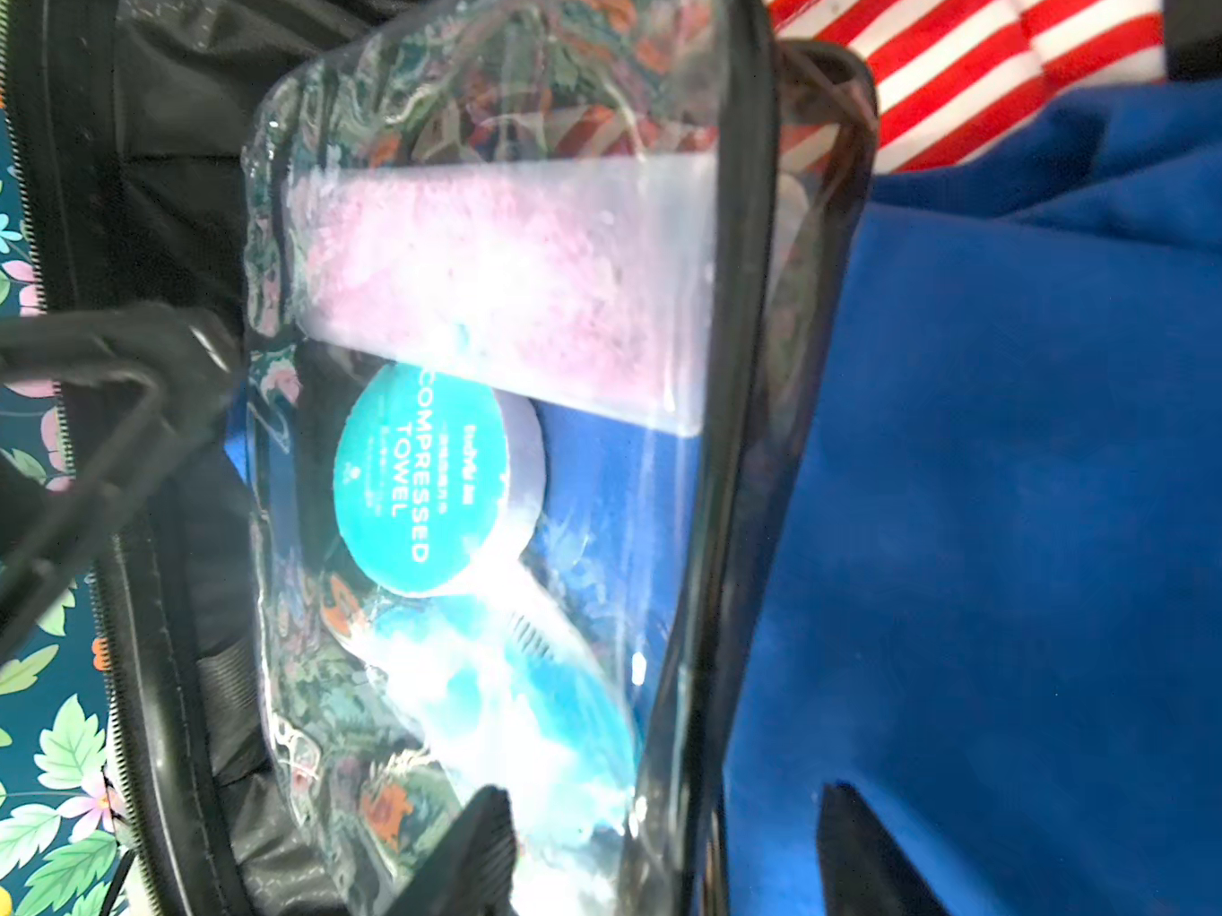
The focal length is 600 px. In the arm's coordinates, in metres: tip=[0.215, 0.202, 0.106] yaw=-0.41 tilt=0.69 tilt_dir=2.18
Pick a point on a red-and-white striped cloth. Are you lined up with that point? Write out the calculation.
Red-and-white striped cloth: pixel (982, 30)
Where the gripper would land if lowered straight down: (648, 816)
Offset right in the picture ≈ 0.033 m
Offset up in the picture ≈ 0.121 m
Picture right, in the arm's axes = (cos(yaw), sin(yaw)) = (cos(-0.41), sin(-0.41)) = (0.917, -0.399)
Picture up, in the arm's axes = (-sin(yaw), cos(yaw)) = (0.399, 0.917)
Move = offset right · picture right + offset up · picture up = 0.033 · (0.917, -0.399) + 0.121 · (0.399, 0.917) = (0.079, 0.098) m
New position = tip + move = (0.215, 0.202) + (0.079, 0.098) = (0.294, 0.300) m
Distance to move = √(0.079² + 0.098²) = 0.126 m
Lined up (within 0.02 m)? 0.126 ≥ 0.02, so no
